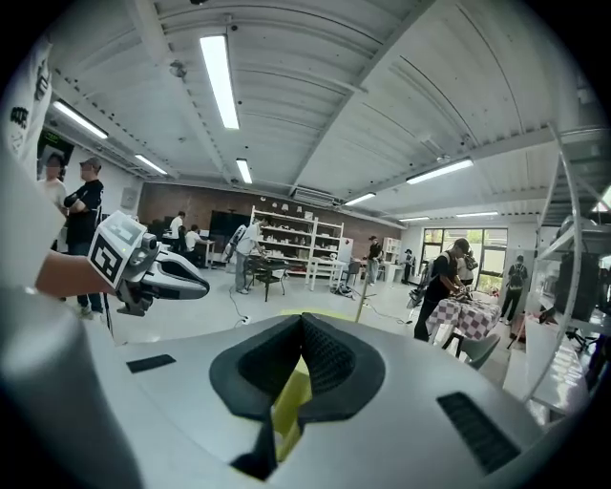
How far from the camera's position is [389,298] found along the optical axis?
3.384m

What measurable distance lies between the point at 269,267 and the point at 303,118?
249.7 cm

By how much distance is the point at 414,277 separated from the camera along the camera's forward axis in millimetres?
4700

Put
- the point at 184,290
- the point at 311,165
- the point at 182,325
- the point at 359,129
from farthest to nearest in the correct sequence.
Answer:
the point at 311,165 → the point at 359,129 → the point at 182,325 → the point at 184,290

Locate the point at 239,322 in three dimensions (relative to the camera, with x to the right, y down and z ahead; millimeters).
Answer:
(-875, 1083, 1702)

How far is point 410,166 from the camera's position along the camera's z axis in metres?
2.246

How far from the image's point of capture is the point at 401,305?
2932mm

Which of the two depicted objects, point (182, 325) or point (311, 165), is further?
point (311, 165)

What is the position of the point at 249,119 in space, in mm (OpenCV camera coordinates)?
(-830, -1856, 1735)

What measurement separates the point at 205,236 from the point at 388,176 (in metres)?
5.261

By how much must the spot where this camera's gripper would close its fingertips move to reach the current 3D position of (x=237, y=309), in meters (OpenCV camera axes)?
(-1.029, 1.001, 1.894)

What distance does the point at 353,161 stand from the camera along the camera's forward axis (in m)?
2.632

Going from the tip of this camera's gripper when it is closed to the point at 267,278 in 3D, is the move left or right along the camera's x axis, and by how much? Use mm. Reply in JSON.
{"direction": "left", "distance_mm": 668}

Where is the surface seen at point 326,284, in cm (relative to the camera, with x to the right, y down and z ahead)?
(64.5, 126.0, 417.6)

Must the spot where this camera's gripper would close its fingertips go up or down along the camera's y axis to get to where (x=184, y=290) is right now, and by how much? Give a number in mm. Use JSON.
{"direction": "down", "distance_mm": 23}

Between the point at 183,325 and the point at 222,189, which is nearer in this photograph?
the point at 183,325

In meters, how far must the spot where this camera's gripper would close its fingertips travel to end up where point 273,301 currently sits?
2.713

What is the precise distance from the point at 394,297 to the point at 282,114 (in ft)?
15.442

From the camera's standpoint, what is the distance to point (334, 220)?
5073 mm

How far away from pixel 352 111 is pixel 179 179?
558.7 cm

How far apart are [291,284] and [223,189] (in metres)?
3.680

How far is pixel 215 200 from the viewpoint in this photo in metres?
4.230

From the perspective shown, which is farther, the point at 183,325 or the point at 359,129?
the point at 359,129

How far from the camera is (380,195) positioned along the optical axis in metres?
3.908

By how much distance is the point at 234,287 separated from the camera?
2.869 metres

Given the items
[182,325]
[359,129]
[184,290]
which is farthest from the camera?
[359,129]

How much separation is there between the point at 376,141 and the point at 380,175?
1160mm
